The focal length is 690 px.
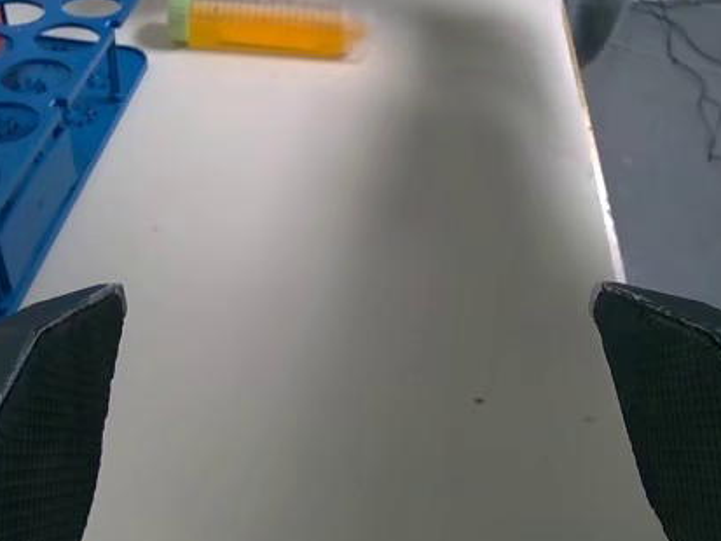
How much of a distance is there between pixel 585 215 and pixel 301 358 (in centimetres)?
16.3

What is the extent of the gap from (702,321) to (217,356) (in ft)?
0.60

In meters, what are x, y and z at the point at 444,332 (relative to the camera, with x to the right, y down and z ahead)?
(0.031, 0.023, 0.264)

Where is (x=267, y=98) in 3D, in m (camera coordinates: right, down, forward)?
(-0.049, -0.091, 0.360)

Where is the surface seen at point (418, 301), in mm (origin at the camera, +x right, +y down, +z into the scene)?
(22, 12, 273)

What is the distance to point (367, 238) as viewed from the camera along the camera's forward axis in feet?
0.96

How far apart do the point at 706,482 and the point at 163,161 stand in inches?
10.86

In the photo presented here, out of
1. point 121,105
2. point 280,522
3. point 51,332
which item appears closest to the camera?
point 51,332

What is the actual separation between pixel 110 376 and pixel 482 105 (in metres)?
0.33

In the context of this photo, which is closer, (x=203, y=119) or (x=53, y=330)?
(x=53, y=330)

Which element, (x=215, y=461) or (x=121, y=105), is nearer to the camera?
(x=215, y=461)

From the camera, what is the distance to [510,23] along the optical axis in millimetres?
470

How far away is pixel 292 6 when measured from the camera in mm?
389

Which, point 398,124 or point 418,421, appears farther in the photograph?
point 398,124

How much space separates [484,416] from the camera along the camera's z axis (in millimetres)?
240

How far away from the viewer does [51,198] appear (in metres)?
0.26

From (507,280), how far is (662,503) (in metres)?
0.20

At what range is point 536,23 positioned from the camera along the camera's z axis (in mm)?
476

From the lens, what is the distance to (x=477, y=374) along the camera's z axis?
0.827ft

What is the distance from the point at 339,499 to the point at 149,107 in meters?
0.22

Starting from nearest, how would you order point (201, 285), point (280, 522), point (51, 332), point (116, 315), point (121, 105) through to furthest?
point (51, 332) → point (116, 315) → point (280, 522) → point (201, 285) → point (121, 105)

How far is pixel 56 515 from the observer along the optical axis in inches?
2.88

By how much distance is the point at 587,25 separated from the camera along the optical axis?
0.90 meters
